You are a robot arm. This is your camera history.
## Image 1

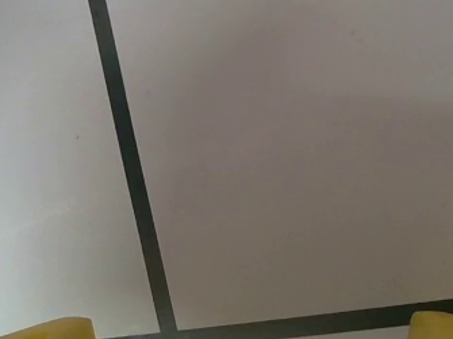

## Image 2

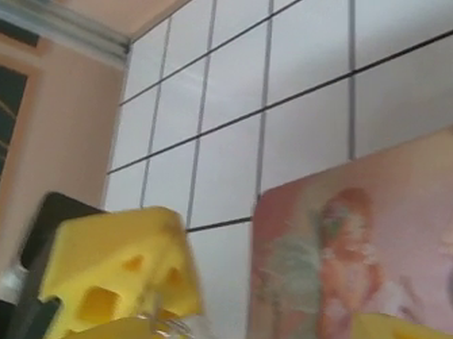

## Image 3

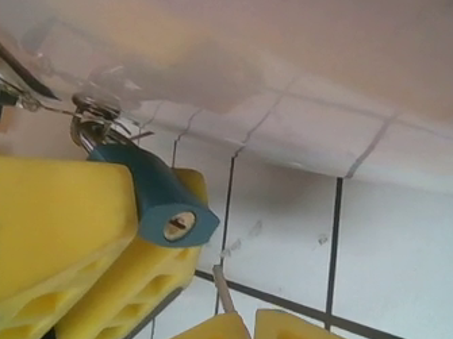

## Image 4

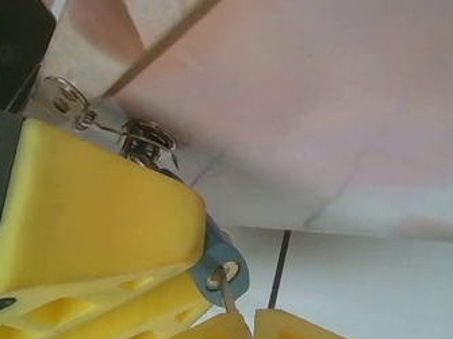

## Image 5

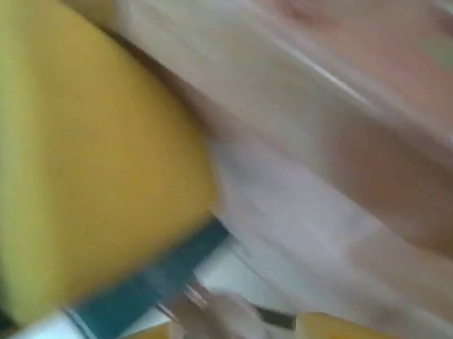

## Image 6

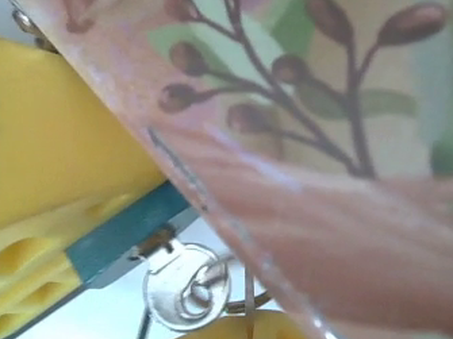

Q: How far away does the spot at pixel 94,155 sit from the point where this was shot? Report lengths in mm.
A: 80 millimeters.
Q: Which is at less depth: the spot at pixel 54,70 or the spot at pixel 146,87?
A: The spot at pixel 146,87.
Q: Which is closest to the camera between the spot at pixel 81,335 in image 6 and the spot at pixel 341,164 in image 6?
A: The spot at pixel 341,164 in image 6.
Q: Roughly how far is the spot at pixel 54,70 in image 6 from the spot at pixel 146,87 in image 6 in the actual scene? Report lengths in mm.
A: 28 millimeters.
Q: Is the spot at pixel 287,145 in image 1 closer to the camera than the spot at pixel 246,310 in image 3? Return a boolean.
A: True
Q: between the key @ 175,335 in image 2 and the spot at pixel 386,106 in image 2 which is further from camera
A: The spot at pixel 386,106 in image 2.
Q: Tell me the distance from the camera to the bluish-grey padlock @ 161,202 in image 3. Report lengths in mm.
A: 122 millimeters.
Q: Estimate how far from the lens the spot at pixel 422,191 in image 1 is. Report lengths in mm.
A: 96 millimeters.
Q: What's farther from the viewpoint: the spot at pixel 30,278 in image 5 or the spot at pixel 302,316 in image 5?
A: The spot at pixel 302,316 in image 5.
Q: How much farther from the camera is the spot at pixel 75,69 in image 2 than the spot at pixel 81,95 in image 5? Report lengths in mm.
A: 747 millimeters.
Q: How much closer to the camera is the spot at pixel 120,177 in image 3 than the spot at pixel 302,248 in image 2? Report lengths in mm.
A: 156 millimeters.
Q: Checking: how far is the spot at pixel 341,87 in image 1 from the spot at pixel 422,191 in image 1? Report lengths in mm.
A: 24 millimeters.
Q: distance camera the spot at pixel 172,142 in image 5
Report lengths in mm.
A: 67 millimeters.
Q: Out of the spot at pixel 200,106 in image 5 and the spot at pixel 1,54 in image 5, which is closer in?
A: The spot at pixel 1,54 in image 5.
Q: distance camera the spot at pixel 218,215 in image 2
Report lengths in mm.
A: 491 millimeters.
